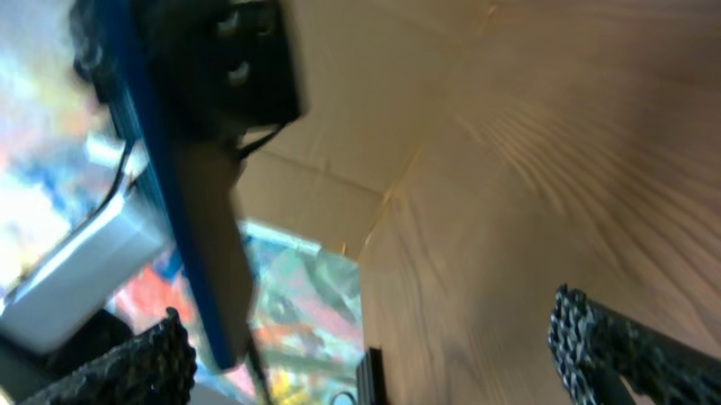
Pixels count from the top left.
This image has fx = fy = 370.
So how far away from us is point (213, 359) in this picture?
roughly 5.1 in
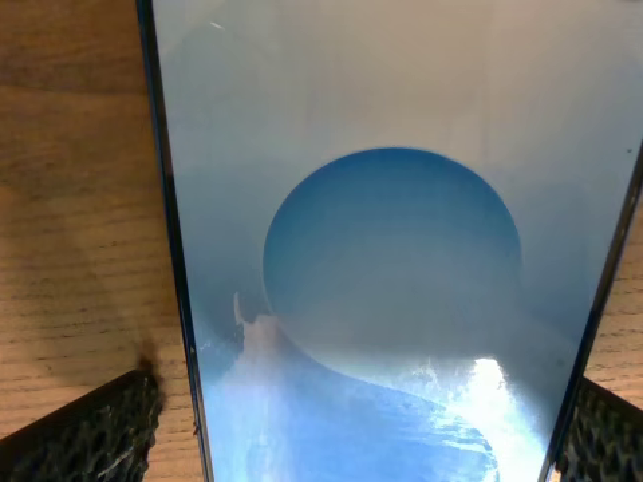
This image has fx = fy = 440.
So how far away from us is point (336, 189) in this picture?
roughly 2.6 in
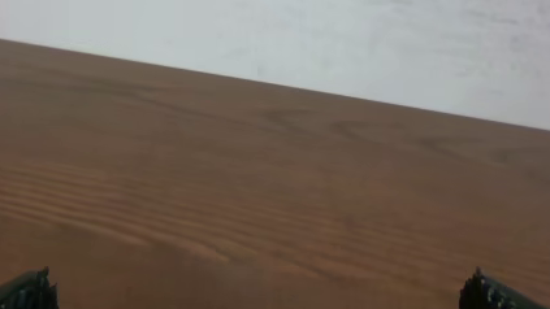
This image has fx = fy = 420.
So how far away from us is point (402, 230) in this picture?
roughly 15.0 in
